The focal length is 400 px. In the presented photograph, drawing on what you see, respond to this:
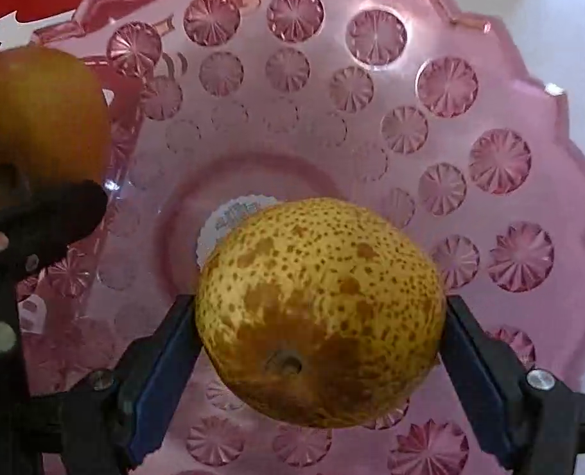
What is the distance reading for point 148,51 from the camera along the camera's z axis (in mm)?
171

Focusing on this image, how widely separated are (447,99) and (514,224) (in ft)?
0.21

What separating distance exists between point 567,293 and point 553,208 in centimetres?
3.5

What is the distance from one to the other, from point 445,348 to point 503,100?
0.11 metres

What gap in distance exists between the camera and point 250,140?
0.19 m

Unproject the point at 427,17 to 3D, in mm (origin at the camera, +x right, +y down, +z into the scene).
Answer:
(62, -101, 153)

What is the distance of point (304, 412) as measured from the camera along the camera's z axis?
93 millimetres

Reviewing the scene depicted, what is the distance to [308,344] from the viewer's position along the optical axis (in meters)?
0.09

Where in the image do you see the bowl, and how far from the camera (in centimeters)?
(446, 88), 15.9 centimeters

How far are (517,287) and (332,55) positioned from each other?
13.6 centimetres

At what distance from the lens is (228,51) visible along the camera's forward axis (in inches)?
7.09

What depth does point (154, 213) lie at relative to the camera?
0.611ft

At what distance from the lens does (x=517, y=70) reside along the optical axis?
0.14m

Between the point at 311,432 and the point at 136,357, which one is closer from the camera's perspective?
the point at 136,357

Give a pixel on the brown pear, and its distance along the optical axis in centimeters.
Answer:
[26, 133], 9.2 centimeters

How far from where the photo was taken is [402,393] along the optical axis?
93 mm

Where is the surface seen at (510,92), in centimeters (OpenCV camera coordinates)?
(9.3, -6.1, 14.1)

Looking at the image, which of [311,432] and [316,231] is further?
[311,432]

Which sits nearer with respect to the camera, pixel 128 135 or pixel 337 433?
pixel 337 433

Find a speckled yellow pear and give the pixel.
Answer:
[321, 309]
